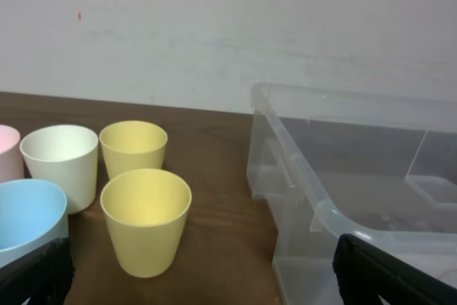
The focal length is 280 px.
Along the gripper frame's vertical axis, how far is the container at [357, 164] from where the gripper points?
14.1cm down

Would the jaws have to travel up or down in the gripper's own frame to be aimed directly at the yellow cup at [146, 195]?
down

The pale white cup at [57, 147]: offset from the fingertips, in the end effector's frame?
16.6cm left, 6.5cm down and 22.3cm forward

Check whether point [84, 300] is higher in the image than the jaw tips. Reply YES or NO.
NO

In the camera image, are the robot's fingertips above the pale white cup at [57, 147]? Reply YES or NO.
NO

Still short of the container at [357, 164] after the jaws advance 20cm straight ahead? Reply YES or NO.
YES

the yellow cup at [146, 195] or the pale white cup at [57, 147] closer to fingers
the yellow cup

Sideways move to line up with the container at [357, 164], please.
26.0cm right

